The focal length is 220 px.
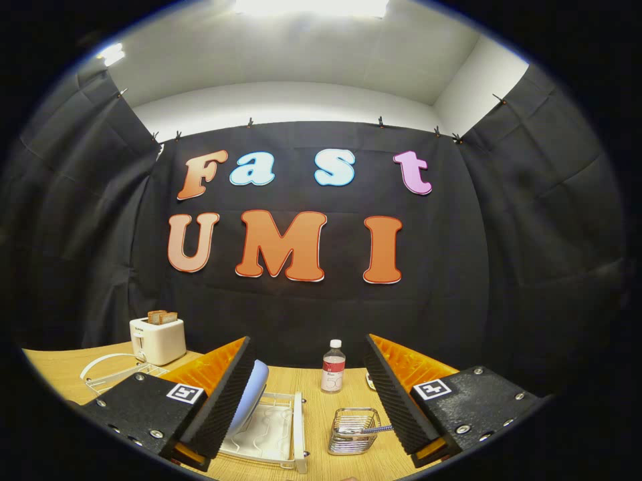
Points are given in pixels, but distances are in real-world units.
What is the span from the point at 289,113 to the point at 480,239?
4.592ft

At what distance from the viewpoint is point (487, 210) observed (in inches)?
33.38

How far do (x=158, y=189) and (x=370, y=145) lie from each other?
1148mm

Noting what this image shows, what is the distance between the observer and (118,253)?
0.722 m

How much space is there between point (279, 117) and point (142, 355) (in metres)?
1.563

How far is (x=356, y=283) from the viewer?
795mm

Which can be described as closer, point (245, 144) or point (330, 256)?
point (330, 256)

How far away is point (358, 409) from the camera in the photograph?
1.139 feet

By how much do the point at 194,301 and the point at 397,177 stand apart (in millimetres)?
1097

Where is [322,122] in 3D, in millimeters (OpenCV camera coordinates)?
(18, -761, 1063)

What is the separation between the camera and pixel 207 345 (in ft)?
2.351

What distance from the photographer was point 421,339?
2.365 ft

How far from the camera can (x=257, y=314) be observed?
0.760 metres

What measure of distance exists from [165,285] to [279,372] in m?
0.675

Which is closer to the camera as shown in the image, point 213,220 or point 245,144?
point 213,220

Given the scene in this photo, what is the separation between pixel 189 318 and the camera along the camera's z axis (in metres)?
0.751

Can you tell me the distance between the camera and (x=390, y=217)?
0.875 meters

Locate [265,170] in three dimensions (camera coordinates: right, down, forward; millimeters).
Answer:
(-254, -384, 959)

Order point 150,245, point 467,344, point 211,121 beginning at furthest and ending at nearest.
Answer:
1. point 211,121
2. point 150,245
3. point 467,344

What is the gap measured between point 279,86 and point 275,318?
190.4 centimetres

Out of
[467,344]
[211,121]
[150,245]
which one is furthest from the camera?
[211,121]

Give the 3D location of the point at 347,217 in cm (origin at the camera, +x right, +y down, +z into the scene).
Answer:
(10.7, -10.7, 87.5)

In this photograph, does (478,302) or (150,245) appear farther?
(150,245)
